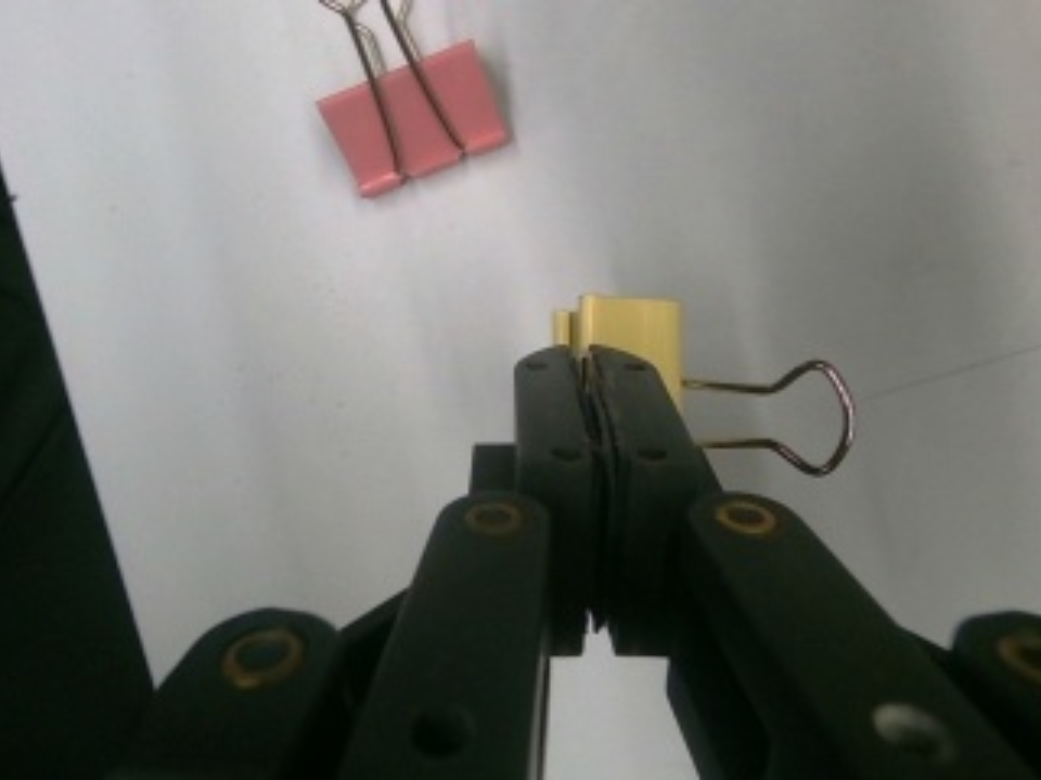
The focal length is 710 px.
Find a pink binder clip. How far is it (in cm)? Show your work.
Location: (414, 118)
Edges: (319, 110), (473, 48)
Size in pixels = sqrt((473 - 319)**2 + (110 - 48)**2) = 166 px
True size ~ 4.1 cm
Depth = focal length * true size / size in pixels = 710 * 4.1 / 166 = 17.5 cm
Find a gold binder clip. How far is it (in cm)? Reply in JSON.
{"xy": [622, 323], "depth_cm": 14.1}
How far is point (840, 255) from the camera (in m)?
0.182
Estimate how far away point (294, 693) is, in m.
0.055
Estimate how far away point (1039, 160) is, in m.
0.176
